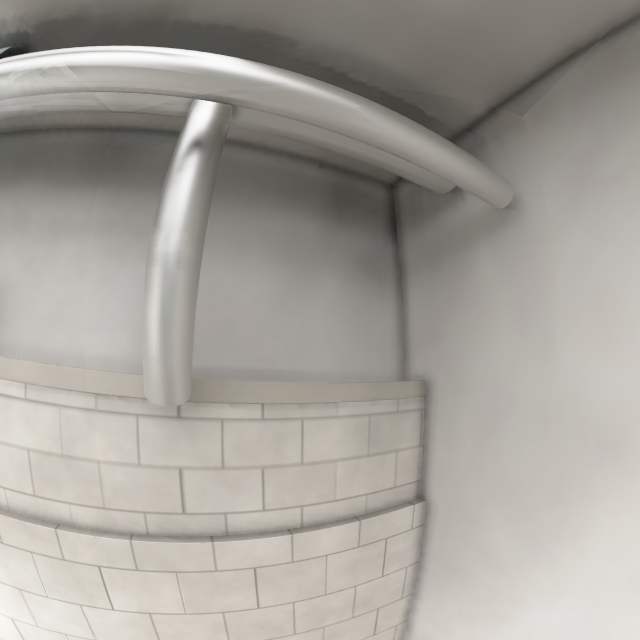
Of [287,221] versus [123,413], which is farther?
[287,221]

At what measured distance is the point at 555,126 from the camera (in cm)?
35.8

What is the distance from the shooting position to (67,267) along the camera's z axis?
46.0cm

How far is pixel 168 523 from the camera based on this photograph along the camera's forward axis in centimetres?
40.1

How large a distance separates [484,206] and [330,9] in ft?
1.611

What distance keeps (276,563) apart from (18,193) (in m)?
0.991

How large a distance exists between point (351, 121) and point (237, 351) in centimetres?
46.4

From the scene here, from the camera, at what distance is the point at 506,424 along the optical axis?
0.459 metres

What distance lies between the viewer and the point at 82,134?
48.7 cm

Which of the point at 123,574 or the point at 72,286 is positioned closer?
the point at 123,574

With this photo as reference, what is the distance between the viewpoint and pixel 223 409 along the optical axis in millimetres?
485

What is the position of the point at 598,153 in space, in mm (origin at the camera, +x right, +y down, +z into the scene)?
(465, -278, 290)

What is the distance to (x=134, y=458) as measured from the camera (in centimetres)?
40.3

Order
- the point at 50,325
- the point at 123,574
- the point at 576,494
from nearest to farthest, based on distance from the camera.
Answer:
1. the point at 576,494
2. the point at 123,574
3. the point at 50,325

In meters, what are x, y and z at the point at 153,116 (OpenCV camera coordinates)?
(-0.396, -0.484, 0.523)

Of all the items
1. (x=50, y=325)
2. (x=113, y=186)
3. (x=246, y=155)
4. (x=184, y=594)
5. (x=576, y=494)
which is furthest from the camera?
(x=246, y=155)

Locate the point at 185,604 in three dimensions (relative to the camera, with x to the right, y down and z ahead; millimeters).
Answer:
(-257, 543, 347)

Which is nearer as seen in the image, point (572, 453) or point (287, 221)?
point (572, 453)

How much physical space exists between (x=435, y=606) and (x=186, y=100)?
1.170 metres

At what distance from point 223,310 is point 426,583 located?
0.835 meters

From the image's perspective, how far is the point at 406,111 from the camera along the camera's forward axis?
547mm

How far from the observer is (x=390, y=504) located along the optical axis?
0.589 meters

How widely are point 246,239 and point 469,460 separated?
67.4 cm
